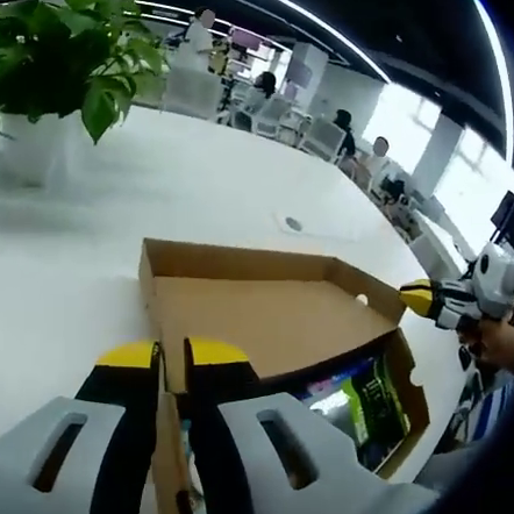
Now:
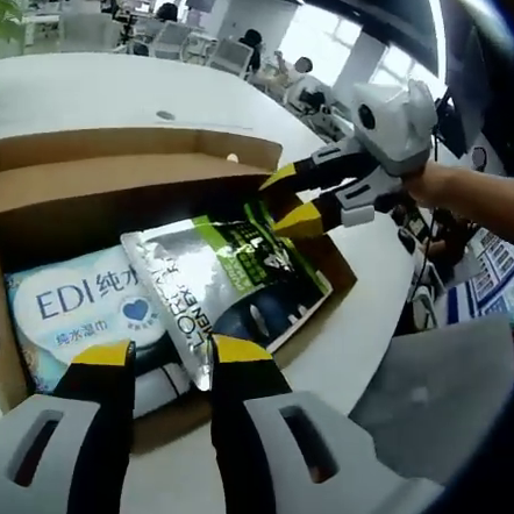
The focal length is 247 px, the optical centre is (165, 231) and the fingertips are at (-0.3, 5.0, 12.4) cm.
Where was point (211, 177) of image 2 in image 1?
[360, 344]
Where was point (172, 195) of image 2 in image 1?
[331, 360]
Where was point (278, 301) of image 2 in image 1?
[378, 446]
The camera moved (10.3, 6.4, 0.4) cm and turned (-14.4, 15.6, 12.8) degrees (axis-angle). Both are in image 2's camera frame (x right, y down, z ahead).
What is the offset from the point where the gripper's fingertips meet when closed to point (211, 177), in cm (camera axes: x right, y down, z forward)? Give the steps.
Match in image 1: (360, 344)
Lens distortion: too large to triangulate
Depth by eye ≈ 21.4 cm
Right of the camera ≈ 4.0 cm
Down from the camera ≈ -4.9 cm
Offset = (right, down, depth) - fingertips = (4.0, -4.9, 21.4) - (-0.3, 5.0, 12.4) = (4.3, -9.9, 9.0) cm
Between the fingers? no
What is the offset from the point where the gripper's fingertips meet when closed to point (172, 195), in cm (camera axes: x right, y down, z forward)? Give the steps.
Match in image 1: (331, 360)
Lens distortion: too large to triangulate
Depth by eye ≈ 20.4 cm
Right of the camera = (x - centre x) * depth / focal length = (172 - 165) * 20.4 / 247 = 0.6 cm
Down from the camera = (y - centre y) * depth / focal length = (195 - 231) * 20.4 / 247 = -3.0 cm
Offset = (right, down, depth) - fingertips = (0.6, -3.0, 20.4) - (-0.3, 5.0, 12.4) = (0.9, -8.0, 8.0) cm
Between the fingers? no
